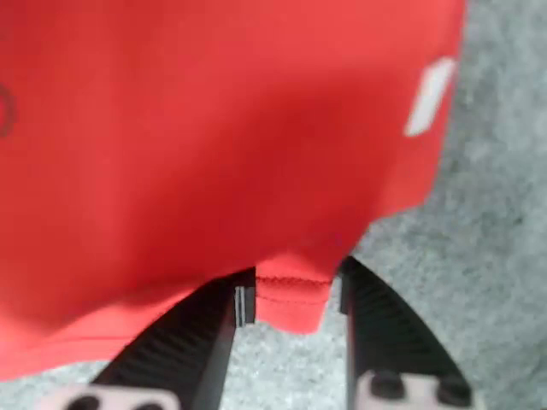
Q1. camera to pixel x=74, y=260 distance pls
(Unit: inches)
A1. 4.2

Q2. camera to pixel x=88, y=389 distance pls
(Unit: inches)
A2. 2.9

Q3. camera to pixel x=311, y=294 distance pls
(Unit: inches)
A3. 4.7

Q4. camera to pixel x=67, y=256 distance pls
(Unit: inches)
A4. 4.2

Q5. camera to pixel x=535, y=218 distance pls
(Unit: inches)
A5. 5.0

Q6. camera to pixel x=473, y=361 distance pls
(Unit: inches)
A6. 6.3

